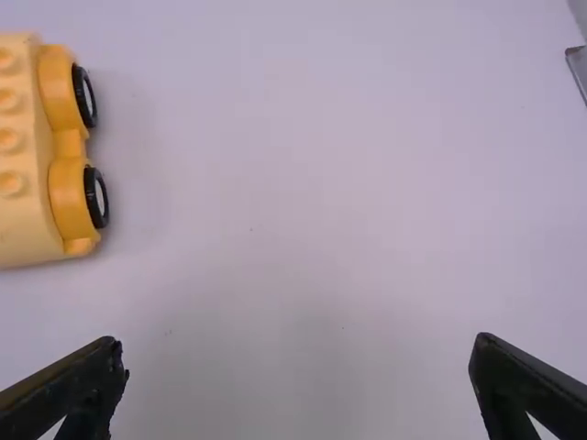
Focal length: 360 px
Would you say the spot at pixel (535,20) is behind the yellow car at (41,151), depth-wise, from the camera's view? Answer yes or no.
yes
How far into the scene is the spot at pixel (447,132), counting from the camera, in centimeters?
22.9 centimeters
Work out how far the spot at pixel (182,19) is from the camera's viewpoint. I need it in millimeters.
196 millimeters
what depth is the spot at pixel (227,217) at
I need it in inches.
7.1 inches
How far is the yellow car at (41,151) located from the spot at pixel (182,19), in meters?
0.112 meters
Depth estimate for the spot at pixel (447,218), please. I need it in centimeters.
21.5 centimeters
